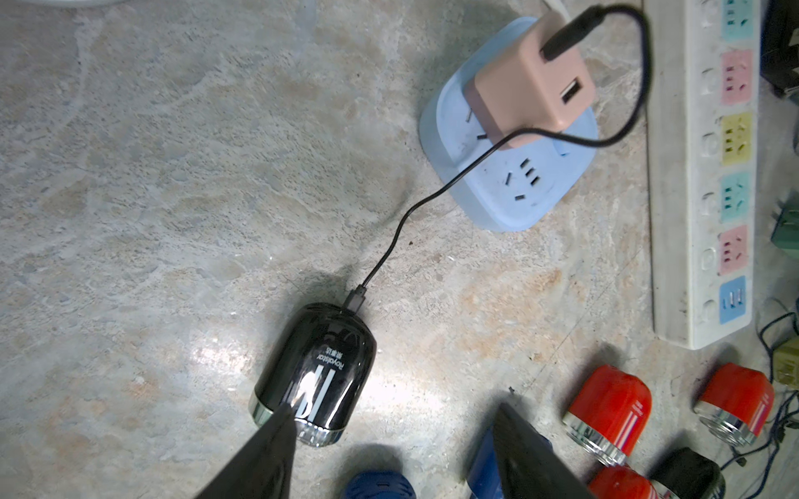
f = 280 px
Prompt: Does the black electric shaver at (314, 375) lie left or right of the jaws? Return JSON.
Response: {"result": "left"}

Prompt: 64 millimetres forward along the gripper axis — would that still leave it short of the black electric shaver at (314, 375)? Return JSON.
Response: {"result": false}

